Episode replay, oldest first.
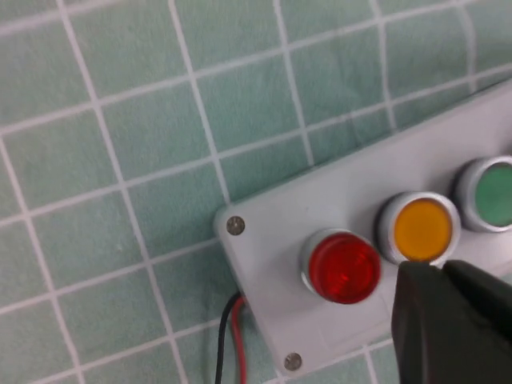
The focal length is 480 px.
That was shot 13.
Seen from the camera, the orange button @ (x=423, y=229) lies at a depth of 17.9 cm.
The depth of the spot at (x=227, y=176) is 24.5 cm.
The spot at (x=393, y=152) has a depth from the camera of 18.7 cm.
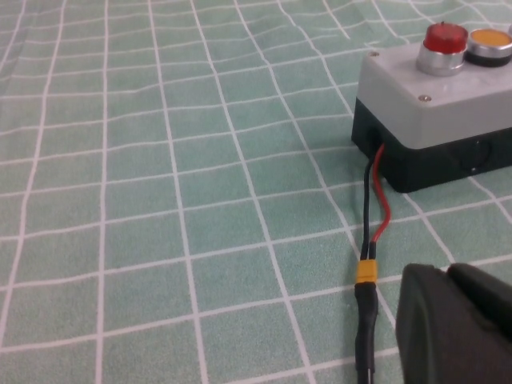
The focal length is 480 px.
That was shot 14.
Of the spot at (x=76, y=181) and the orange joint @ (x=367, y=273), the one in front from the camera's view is the orange joint @ (x=367, y=273).
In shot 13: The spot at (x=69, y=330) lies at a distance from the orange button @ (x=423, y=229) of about 17.3 cm.
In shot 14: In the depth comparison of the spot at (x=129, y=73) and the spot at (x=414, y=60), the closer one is the spot at (x=414, y=60).
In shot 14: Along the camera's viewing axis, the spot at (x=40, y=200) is 32.1 cm out.
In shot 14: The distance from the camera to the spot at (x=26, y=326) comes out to 25.1 cm.
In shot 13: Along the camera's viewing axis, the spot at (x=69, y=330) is 24.0 cm out.
